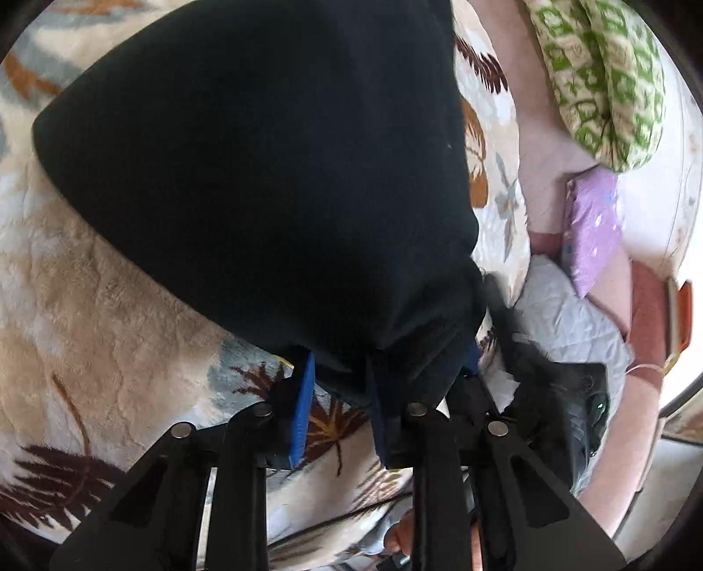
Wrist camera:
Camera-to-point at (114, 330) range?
Roughly 71 mm.
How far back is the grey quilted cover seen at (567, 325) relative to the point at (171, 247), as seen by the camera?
by 279 mm
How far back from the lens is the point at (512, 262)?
I'd say 382 mm.
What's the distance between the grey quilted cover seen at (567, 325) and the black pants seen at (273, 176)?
It's about 531 mm.
